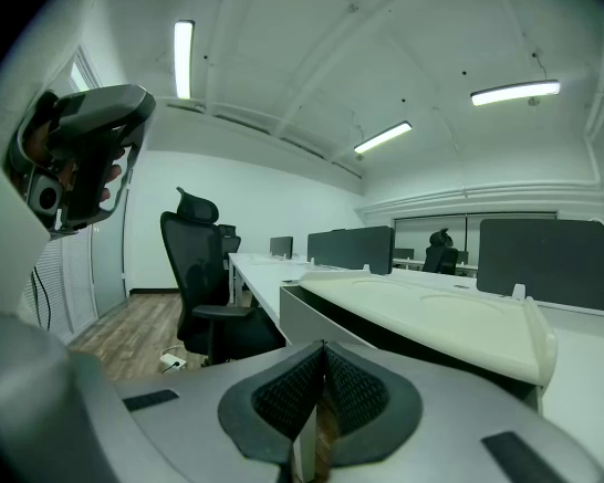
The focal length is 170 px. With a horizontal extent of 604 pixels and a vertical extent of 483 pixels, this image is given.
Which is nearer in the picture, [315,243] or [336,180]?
[315,243]

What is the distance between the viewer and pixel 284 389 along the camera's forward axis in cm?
6.3

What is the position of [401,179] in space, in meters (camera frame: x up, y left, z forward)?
(1.635, -2.463, 3.692)

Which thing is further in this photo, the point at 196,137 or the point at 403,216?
the point at 403,216

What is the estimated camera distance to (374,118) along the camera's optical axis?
9.094 ft

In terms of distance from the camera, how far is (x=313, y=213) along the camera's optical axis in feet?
13.084

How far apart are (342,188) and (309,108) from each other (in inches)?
87.20

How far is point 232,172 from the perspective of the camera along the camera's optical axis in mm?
3176

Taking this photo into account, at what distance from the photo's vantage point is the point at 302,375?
73 millimetres

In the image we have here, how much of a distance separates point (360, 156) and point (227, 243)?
334.4 cm

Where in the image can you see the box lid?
[441, 315]

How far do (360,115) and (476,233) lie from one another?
3.432 m

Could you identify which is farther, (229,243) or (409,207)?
(409,207)

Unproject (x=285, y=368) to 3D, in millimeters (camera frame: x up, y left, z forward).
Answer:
(-61, 9, 67)

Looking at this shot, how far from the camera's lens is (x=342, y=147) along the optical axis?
3.797m

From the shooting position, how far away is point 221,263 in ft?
3.608

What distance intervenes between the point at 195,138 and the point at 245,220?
1.977 metres

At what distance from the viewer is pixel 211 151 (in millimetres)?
2999

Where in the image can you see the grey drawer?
(322, 311)
